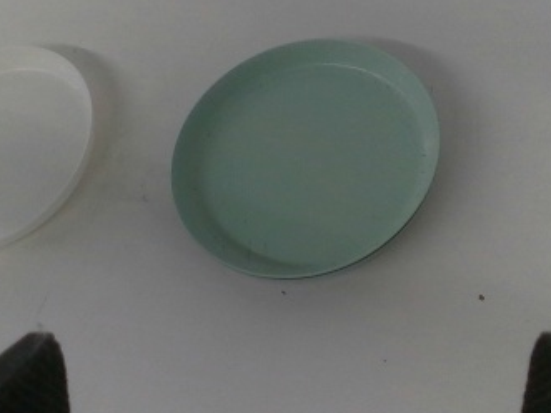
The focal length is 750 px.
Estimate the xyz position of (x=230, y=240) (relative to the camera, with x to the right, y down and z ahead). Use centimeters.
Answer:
(-3.1, 2.3, 51.1)

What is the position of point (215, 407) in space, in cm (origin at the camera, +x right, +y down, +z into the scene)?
(-3.7, 12.5, 47.2)

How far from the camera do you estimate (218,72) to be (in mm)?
587

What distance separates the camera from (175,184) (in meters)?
0.528

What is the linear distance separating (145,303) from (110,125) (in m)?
0.157

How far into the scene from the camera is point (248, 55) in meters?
0.587

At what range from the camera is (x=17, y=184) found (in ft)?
1.934

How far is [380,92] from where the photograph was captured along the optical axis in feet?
1.753

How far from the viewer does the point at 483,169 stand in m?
0.496

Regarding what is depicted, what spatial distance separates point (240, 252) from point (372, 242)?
0.288 feet

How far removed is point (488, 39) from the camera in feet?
1.771

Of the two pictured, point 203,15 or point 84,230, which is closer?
point 84,230

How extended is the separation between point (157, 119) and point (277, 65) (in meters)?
0.103

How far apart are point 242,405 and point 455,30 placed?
0.996ft

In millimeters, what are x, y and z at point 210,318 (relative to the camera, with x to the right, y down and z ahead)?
(-43, 74, 498)

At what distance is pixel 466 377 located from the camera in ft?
1.451

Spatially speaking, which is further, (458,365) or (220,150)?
(220,150)

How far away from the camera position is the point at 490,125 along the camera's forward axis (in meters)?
0.509

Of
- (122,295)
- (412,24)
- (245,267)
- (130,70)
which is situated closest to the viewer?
(245,267)

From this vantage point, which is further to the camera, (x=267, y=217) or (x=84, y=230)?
(x=84, y=230)

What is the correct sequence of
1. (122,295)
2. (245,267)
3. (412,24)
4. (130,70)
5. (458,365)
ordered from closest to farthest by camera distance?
1. (458,365)
2. (245,267)
3. (122,295)
4. (412,24)
5. (130,70)

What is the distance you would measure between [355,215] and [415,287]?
6.1 centimetres
